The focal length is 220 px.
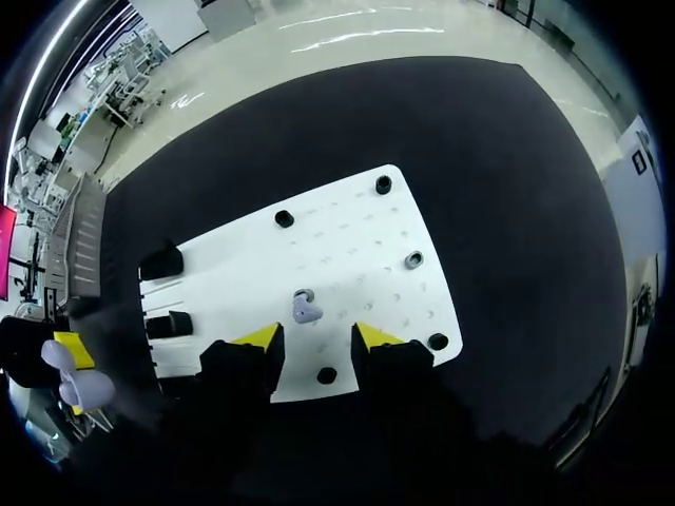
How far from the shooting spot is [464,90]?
186 millimetres

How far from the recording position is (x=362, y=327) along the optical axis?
0.389 feet

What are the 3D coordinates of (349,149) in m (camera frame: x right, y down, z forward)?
(0.022, -0.088, 0.188)

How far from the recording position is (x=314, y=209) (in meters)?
0.173

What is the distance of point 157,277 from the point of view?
0.556 feet

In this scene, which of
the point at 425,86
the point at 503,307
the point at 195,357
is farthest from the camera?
the point at 425,86

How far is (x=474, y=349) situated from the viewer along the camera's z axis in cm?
13.1

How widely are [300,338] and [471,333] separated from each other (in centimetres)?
13.2

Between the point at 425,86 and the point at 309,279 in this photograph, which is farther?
the point at 425,86

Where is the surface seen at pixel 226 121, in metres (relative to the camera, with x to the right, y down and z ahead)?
(-0.126, -0.159, 0.233)

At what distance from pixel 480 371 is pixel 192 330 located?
9.81 inches

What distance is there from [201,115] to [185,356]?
1953mm

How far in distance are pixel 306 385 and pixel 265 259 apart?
10.3 centimetres

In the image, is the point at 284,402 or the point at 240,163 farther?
the point at 240,163

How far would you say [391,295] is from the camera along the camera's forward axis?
0.148 meters

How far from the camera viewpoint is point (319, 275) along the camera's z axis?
6.32 inches

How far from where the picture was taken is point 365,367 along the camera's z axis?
0.094 meters

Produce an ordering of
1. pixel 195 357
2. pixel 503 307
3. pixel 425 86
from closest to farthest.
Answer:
pixel 503 307 < pixel 195 357 < pixel 425 86

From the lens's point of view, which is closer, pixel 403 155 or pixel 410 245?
pixel 410 245

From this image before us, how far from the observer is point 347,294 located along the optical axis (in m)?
0.154

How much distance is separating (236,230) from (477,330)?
0.704 feet

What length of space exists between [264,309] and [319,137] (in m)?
0.162

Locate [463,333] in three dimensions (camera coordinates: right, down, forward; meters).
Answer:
(0.104, 0.066, 0.136)
